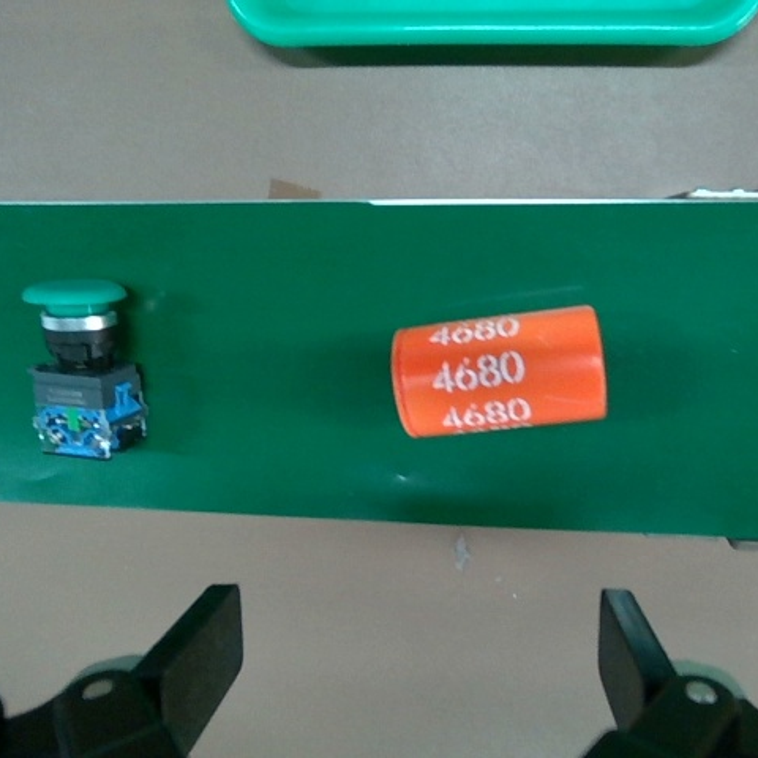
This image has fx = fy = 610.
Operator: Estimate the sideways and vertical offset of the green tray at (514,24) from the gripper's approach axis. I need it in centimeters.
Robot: 3.4 centimeters right / 21.1 centimeters up.
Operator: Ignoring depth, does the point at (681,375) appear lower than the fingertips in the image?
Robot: No.
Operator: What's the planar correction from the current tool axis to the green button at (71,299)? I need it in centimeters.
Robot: 16.2 centimeters left / 8.4 centimeters up.
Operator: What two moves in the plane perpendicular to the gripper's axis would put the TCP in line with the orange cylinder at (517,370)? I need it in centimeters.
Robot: 2.9 centimeters right / 5.7 centimeters up.
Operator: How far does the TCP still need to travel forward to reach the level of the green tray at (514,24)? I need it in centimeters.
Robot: 14.3 centimeters.
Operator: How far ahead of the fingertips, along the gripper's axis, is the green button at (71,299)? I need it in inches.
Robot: 4.5 inches.
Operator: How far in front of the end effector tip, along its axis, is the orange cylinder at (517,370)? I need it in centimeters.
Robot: 6.1 centimeters.
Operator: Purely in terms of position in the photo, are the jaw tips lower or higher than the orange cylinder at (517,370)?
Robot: Lower.
